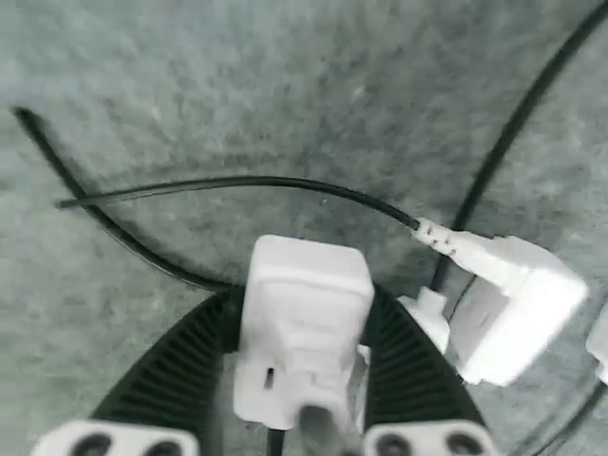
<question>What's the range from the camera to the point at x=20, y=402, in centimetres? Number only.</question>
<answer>19.1</answer>
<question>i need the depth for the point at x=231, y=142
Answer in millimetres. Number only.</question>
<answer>153</answer>
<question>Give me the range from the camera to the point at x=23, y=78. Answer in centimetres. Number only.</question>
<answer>14.4</answer>
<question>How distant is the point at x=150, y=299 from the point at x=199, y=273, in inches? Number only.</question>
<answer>0.9</answer>
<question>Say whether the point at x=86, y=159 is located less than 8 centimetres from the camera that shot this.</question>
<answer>no</answer>
